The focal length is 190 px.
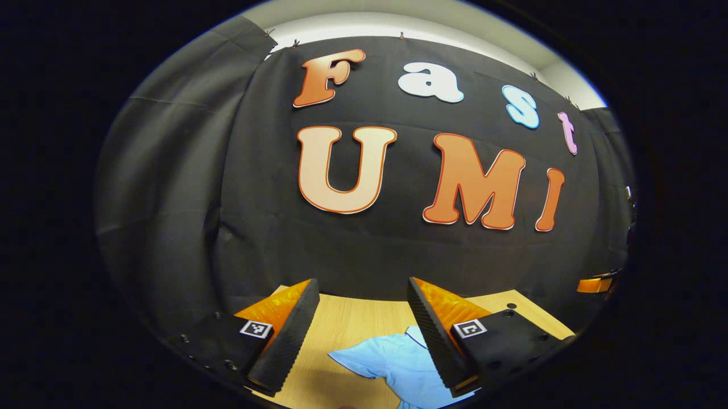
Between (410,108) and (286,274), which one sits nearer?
(410,108)

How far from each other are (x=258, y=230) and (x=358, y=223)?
1.222 feet

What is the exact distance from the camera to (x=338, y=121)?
1.750 feet

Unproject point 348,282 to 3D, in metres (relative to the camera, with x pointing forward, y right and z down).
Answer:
(0.607, -0.057, 0.302)

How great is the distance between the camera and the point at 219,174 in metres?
0.474

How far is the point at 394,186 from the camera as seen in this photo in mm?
533

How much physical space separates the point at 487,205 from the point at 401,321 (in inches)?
20.36

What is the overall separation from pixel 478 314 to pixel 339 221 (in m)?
0.525

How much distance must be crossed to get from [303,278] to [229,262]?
0.306 m

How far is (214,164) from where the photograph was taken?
1.455 feet

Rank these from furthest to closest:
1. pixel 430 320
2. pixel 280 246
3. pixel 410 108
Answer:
pixel 280 246 → pixel 410 108 → pixel 430 320

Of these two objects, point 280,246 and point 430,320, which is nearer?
point 430,320

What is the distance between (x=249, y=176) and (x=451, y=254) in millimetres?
754

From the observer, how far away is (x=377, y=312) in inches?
21.78

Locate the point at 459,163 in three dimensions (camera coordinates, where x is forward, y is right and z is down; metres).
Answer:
(0.481, 0.289, -0.153)

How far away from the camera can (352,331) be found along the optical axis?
1.421 feet

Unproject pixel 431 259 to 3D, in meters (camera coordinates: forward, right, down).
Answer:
(0.547, 0.221, 0.192)

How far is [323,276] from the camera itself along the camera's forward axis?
0.616 meters

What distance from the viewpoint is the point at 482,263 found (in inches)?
20.40

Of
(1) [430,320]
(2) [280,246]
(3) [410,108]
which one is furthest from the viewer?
(2) [280,246]

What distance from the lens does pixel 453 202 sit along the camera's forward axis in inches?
19.82

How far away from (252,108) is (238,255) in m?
0.636

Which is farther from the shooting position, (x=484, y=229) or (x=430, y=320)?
(x=484, y=229)
